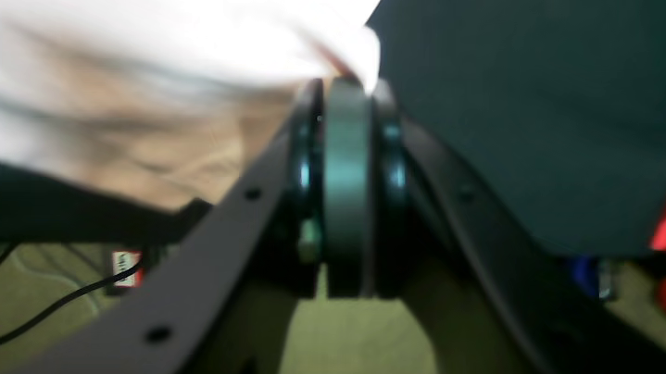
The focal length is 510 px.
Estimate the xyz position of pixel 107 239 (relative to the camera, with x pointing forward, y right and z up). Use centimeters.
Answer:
(25.0, -10.7, -2.4)

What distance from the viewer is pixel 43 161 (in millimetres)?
224

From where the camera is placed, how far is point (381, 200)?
0.094 m

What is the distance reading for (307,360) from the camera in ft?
3.925

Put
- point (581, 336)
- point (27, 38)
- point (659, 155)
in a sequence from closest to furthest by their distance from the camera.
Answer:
point (581, 336)
point (27, 38)
point (659, 155)

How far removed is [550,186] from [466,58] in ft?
0.280

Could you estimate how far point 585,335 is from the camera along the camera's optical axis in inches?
2.24

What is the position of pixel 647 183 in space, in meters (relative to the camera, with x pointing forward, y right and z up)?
(0.266, 0.170, 0.002)

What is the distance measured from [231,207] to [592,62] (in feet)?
0.719

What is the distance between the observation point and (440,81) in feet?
0.770

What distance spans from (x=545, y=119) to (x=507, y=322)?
21.2 cm

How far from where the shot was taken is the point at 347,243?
0.094 metres

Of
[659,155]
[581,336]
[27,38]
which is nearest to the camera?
[581,336]

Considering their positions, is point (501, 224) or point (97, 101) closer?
point (501, 224)

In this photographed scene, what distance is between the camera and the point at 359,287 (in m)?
0.099

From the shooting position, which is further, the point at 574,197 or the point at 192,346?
the point at 574,197

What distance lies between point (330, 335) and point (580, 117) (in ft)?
3.299

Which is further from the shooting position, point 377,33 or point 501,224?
point 377,33

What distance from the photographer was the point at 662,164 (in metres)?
0.262

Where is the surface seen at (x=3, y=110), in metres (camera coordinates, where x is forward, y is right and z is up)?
(0.202, -0.128, 0.030)

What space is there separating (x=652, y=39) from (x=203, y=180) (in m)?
0.220

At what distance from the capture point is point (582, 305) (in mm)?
61

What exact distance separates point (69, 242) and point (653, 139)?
0.297 meters
